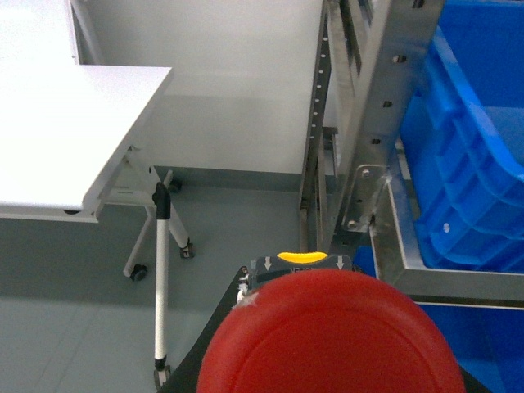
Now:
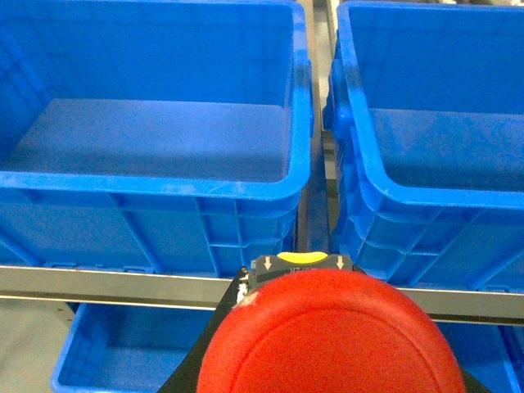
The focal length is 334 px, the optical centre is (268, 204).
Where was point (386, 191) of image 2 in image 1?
[521, 176]
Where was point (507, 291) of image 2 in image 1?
out of view
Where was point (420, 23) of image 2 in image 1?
[494, 23]
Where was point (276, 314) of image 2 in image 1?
moved
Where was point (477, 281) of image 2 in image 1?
out of view
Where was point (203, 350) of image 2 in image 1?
on the gripper
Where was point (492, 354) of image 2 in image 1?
out of view
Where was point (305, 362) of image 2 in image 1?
moved
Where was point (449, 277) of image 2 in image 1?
out of view
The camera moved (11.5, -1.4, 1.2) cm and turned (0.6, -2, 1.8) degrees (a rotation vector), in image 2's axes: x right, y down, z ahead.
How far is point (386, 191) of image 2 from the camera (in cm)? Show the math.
Same point in image 1: (521, 176)
Lens distortion: small
With the camera's turn undone = (521, 176) rotated by (-0.6, 2, -1.8) degrees = (539, 170)
Disparity in x = 539 - 386 = 153 px
Pixels from centre = 539 - 268 = 271 px
Depth = (focal length * move right - pixels from centre * move ahead) / disparity = (334 * 11.5 - 271 * 1.2) / 153 = (3841 - 325.2) / 153 = 3515.8 / 153 = 23.0 cm
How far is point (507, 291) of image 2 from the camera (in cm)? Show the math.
Same point in image 1: out of view, so can't triangulate
Estimated depth: about 32.9 cm
